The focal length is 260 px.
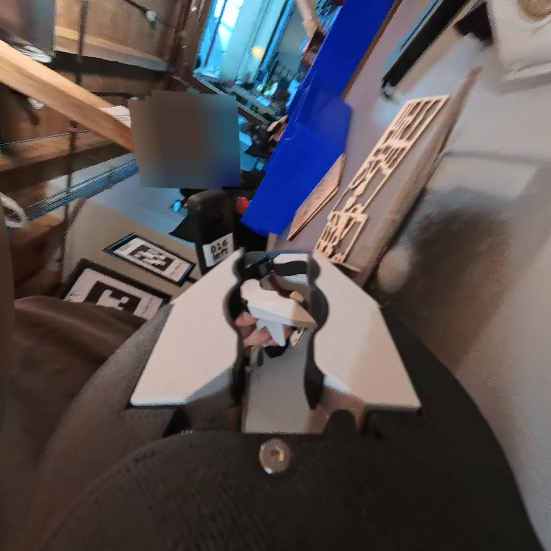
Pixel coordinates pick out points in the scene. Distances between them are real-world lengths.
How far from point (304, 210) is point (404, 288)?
36.5 centimetres

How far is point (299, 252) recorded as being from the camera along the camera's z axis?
0.285 m

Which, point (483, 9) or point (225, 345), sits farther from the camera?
point (483, 9)

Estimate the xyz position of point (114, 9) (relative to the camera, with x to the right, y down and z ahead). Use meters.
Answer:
(-2.185, -3.628, 3.563)

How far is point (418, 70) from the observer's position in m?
0.324

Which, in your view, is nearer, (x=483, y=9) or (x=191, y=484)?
(x=191, y=484)

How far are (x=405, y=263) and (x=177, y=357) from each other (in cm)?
17.2

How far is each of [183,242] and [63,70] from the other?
2487 mm

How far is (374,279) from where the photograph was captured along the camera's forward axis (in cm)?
21.6

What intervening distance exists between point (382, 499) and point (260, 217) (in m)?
0.600

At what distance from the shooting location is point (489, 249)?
0.449ft

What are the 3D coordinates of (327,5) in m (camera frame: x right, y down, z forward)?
(0.692, -3.580, 3.439)

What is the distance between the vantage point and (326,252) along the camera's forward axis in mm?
316

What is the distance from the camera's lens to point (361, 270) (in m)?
0.198

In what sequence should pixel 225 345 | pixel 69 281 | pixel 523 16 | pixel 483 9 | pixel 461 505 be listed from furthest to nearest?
pixel 69 281 > pixel 483 9 > pixel 523 16 > pixel 225 345 > pixel 461 505

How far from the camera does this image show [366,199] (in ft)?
0.727

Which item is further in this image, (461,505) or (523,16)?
(523,16)

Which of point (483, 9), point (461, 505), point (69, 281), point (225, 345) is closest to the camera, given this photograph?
point (461, 505)

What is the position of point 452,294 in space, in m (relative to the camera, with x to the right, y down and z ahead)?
(0.099, 0.010, 0.145)

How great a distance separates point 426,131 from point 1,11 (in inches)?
112.54

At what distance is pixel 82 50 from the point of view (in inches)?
119.13

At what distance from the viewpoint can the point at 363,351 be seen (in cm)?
7.6
